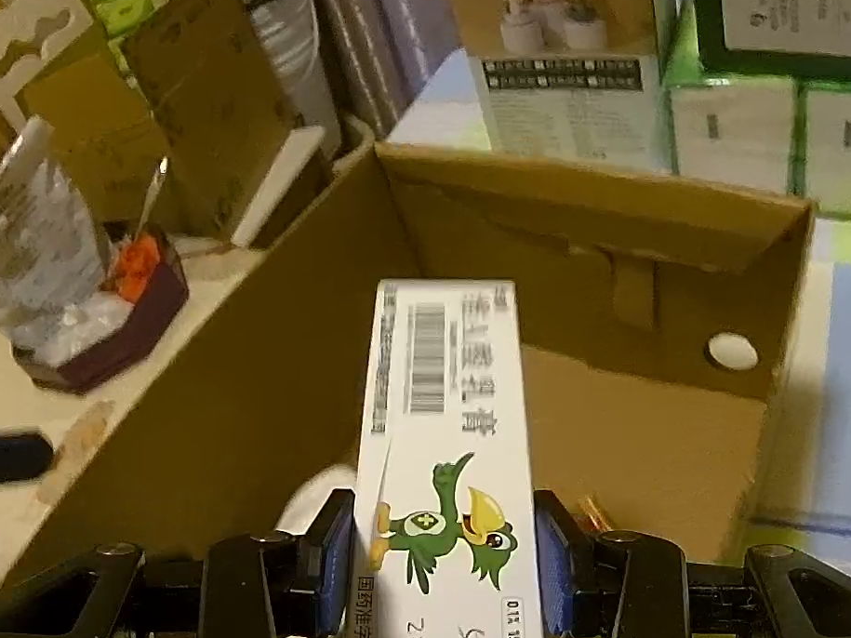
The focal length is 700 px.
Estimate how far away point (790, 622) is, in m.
0.067
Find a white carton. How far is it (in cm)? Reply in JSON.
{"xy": [445, 604], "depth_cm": 11.7}
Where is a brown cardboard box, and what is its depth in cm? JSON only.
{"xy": [627, 269], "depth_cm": 30.5}
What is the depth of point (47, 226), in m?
0.952
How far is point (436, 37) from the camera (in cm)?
154.1
